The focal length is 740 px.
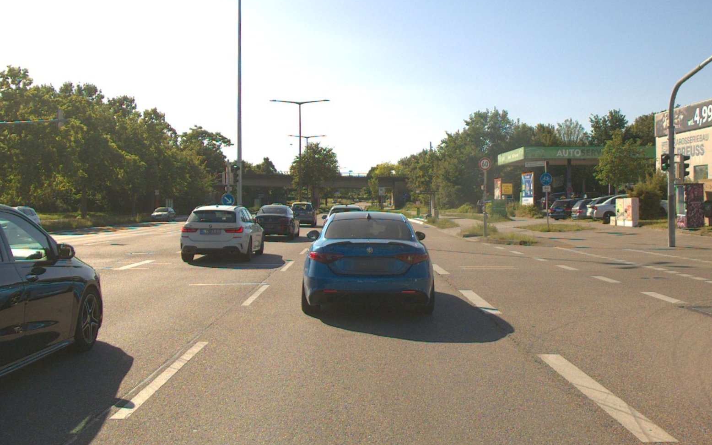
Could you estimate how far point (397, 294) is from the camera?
935 cm

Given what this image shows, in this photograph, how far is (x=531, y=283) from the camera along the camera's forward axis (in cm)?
1475

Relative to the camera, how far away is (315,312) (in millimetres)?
10135

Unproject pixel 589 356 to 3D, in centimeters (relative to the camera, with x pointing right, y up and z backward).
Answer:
(242, -133, -763)

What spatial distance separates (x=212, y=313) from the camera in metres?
10.5

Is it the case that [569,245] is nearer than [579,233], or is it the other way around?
[569,245]

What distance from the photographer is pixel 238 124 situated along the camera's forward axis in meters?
38.5

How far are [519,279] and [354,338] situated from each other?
7.41 meters

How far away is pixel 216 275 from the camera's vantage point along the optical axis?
15.9 metres

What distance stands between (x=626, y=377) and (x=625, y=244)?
22503 mm

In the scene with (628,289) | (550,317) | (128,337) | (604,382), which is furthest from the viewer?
(628,289)

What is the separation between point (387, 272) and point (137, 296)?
4984 millimetres

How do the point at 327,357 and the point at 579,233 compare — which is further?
the point at 579,233

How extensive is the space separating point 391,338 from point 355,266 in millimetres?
1153

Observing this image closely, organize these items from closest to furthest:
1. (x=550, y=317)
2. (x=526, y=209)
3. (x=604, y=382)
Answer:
(x=604, y=382), (x=550, y=317), (x=526, y=209)

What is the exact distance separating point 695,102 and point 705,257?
23961 mm

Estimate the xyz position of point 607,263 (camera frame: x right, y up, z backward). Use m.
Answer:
(6.71, -1.03, -19.54)

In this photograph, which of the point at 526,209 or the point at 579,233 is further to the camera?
the point at 526,209

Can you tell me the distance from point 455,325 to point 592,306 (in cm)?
314

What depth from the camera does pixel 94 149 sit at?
69444 mm

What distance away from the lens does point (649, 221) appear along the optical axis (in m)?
36.8

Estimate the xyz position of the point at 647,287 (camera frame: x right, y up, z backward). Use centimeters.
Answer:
(555, -119, -1395)

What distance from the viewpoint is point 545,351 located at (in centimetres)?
791
